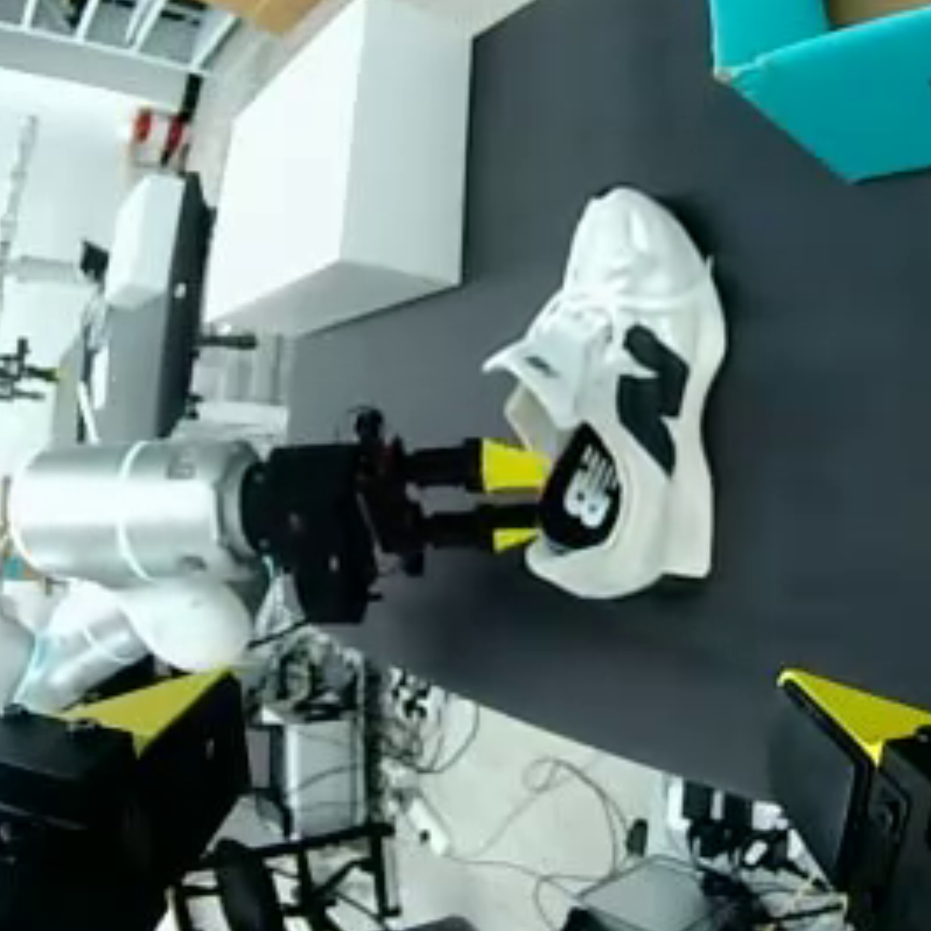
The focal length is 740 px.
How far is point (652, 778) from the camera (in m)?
1.379
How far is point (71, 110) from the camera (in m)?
4.116
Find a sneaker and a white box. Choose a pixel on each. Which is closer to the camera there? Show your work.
Sneaker: pixel (614, 369), depth ≈ 45.9 cm
White box: pixel (348, 155), depth ≈ 64.4 cm
Comparison: 45.9 < 64.4
Answer: sneaker
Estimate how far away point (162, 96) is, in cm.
444.1
